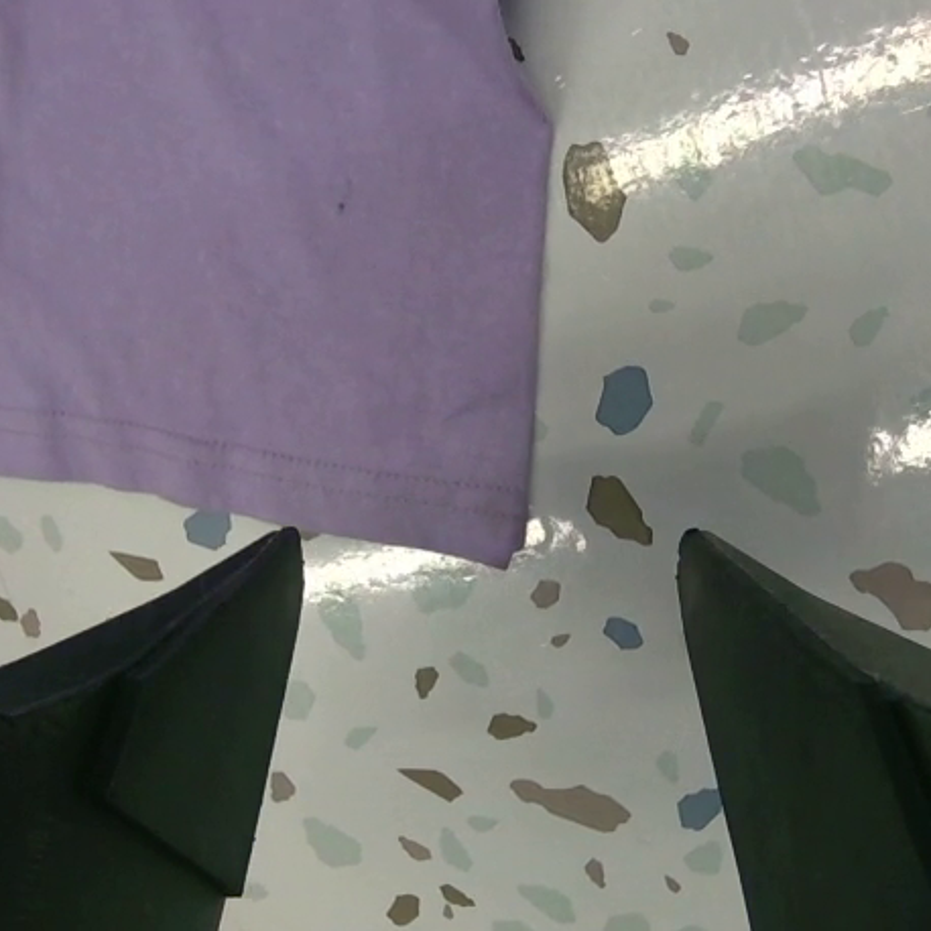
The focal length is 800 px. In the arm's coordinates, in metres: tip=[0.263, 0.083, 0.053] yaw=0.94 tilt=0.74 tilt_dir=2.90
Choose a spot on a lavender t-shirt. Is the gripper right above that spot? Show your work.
Lavender t-shirt: pixel (192, 218)
Where the gripper would land: (550, 497)
Error right in the image ≈ -0.092 m
Error up in the image ≈ 0.067 m
Image right, in the arm's axes = (cos(yaw), sin(yaw)) = (cos(0.94), sin(0.94)) = (0.590, 0.808)
Image up, in the arm's axes = (-sin(yaw), cos(yaw)) = (-0.808, 0.590)
Move = error right × image right + error up × image up = -0.092 × (0.590, 0.808) + 0.067 × (-0.808, 0.590) = (-0.108, -0.035) m
New position = tip + move = (0.263, 0.083) + (-0.108, -0.035) = (0.155, 0.048) m
Length of the move = √((-0.108)² + (-0.035)²) = 0.114 m
Lined up (within 0.02 m)? 0.114 ≥ 0.02, so no
